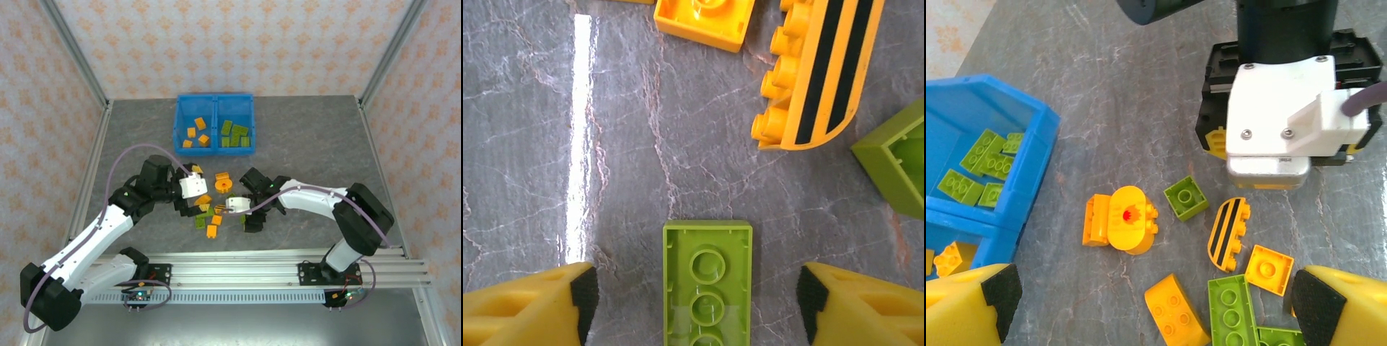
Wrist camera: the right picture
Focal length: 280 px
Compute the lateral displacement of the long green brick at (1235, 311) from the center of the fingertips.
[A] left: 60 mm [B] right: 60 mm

B

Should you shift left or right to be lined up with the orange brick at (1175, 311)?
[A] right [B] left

A

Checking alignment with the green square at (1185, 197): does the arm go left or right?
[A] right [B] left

A

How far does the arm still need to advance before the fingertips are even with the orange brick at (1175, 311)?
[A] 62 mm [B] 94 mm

B

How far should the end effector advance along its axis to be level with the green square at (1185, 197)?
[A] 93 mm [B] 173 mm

B

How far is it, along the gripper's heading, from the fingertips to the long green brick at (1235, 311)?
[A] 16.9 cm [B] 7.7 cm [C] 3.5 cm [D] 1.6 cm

B

